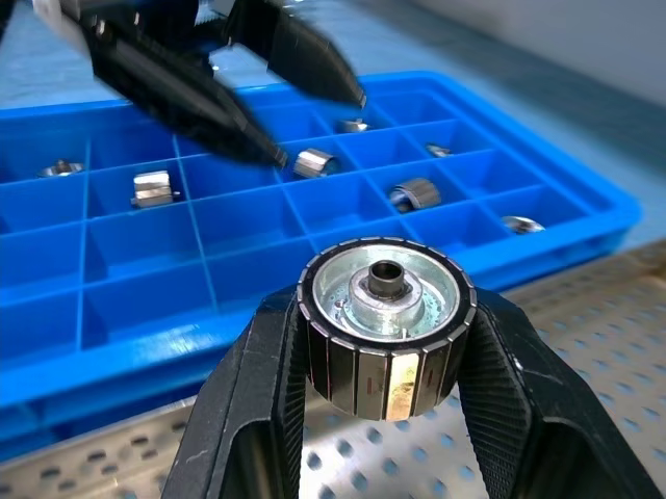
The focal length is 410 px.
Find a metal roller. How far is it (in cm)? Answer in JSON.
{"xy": [387, 306], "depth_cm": 7.8}
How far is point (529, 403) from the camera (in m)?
0.060
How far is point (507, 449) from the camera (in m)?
0.065
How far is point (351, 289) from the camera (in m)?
0.083
